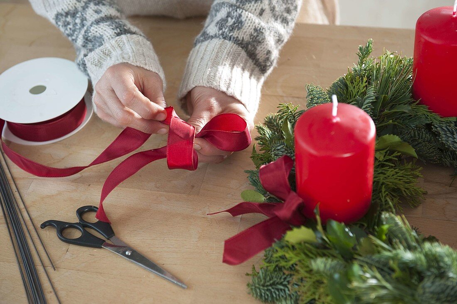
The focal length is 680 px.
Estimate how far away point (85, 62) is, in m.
0.853
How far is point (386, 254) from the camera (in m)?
0.561
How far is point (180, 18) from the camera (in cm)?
99.9
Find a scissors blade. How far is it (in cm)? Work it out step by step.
Position in the image: (142, 262)
Opposite edges: (105, 241), (186, 285)
Size in the image = √((186 − 105)² + (285 − 241)²) = 92 px
Physical size ≈ 9.1 cm
Depth = focal length × physical size ÷ size in the image = 680 × 9.1 ÷ 92 = 67.3 cm
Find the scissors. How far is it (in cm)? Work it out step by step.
Position in the image: (101, 243)
Opposite edges: (50, 219), (186, 286)
Size in the image = √((186 − 50)² + (286 − 219)²) = 152 px
Physical size ≈ 15.4 cm
Depth = focal length × physical size ÷ size in the image = 680 × 15.4 ÷ 152 = 68.9 cm
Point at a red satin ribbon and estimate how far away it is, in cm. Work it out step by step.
Position in the image: (271, 210)
Opposite edges: (236, 264), (292, 160)
Size in the image = √((292 − 236)² + (264 − 160)²) = 118 px
Physical size ≈ 11.1 cm
Depth = focal length × physical size ÷ size in the image = 680 × 11.1 ÷ 118 = 64.0 cm
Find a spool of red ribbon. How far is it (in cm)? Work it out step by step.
Position in the image: (51, 126)
Opposite edges: (14, 135), (85, 116)
Size in the image = √((85 − 14)² + (135 − 116)²) = 73 px
Physical size ≈ 8.8 cm
Depth = focal length × physical size ÷ size in the image = 680 × 8.8 ÷ 73 = 82.0 cm
